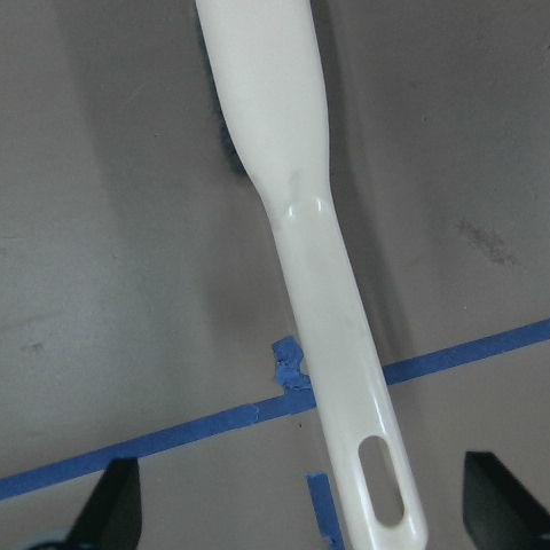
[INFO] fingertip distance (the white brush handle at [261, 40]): 14 centimetres.
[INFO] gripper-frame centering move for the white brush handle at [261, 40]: 1 centimetre left and 13 centimetres up.
